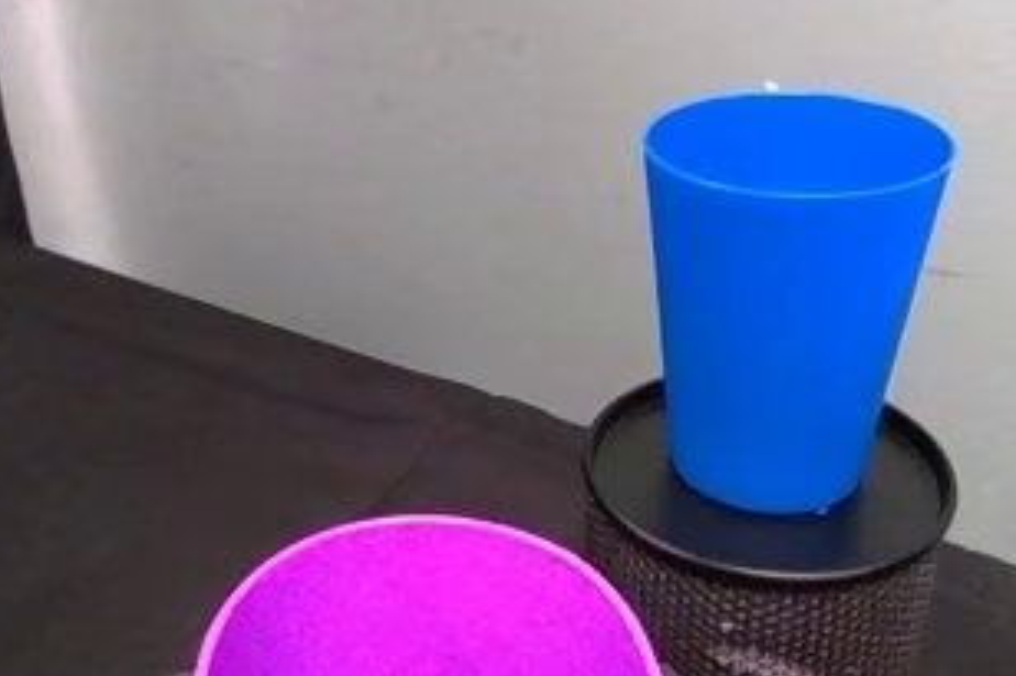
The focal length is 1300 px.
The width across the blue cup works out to 0.050 metres.
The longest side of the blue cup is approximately 0.095 metres.
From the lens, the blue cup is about 0.249 metres away.
